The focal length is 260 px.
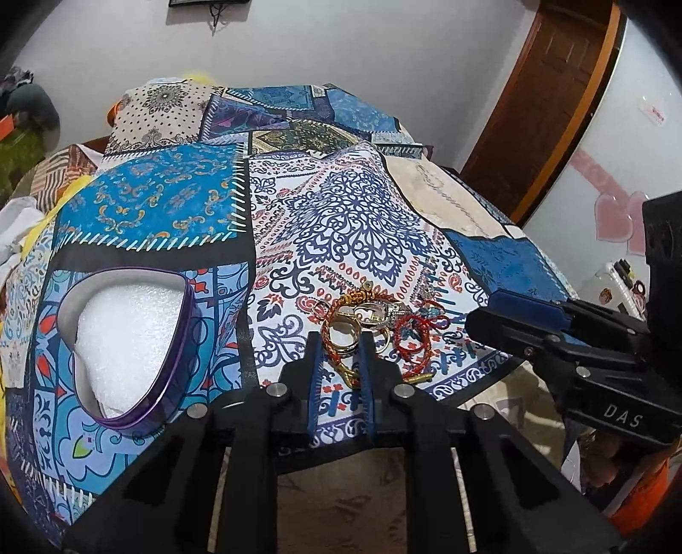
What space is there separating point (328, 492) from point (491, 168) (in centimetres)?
215.5

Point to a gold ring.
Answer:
[343,335]

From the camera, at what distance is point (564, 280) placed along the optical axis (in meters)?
0.278

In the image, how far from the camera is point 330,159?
287 millimetres

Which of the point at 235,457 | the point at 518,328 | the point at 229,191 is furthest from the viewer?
the point at 229,191

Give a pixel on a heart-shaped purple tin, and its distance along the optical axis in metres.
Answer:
(128, 341), 0.106 metres

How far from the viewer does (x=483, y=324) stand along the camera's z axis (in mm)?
116

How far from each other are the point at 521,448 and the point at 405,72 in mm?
1807

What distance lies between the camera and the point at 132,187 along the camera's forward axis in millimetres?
202

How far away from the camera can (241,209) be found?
0.759 feet

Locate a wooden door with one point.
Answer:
(554, 107)

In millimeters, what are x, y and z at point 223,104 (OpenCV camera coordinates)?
(-271, -391, 461)

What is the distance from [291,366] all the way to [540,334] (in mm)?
110

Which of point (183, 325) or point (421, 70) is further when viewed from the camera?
point (421, 70)

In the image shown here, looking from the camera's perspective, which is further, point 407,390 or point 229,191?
point 229,191

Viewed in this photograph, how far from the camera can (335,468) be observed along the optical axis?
3.07 inches

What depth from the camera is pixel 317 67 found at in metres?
1.092

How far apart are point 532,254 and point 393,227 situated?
0.221 m

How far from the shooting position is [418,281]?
173 millimetres

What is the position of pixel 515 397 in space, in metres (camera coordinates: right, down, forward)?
(0.088, 0.063, 0.101)
